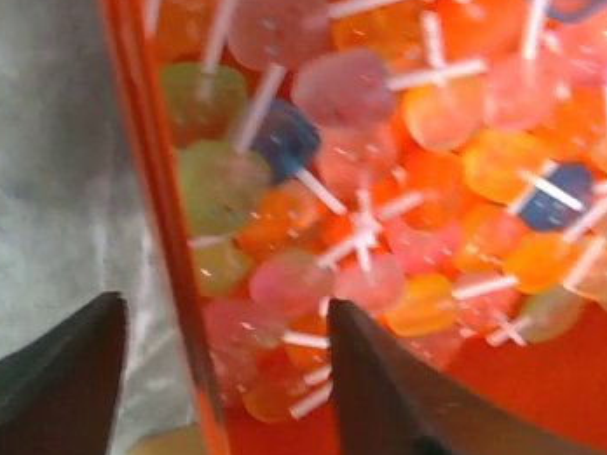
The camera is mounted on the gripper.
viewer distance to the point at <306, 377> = 20.9 cm
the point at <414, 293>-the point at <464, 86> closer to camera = the point at <464, 86>
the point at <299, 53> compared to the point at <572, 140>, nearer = the point at <299, 53>
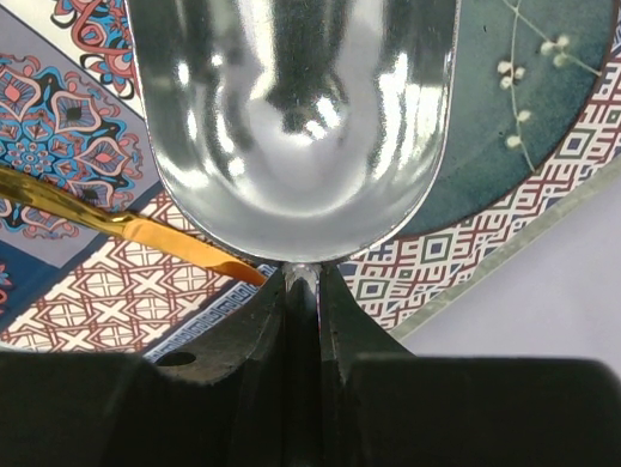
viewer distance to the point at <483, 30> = 24.9 cm
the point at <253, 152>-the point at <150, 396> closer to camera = the point at <150, 396>
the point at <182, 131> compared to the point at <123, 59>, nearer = the point at <182, 131>
